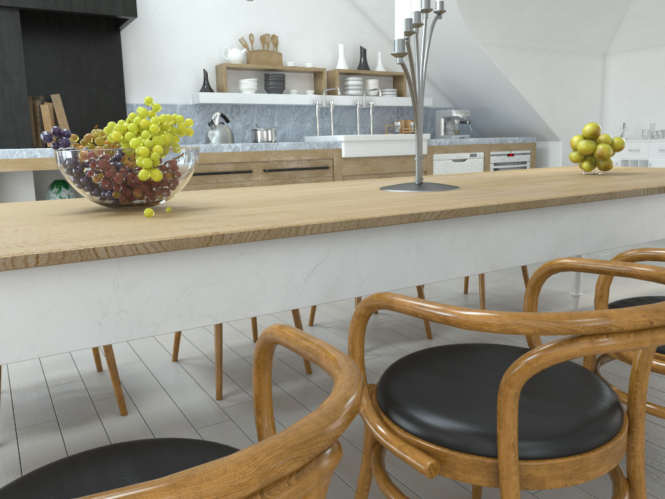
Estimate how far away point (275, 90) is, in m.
5.586
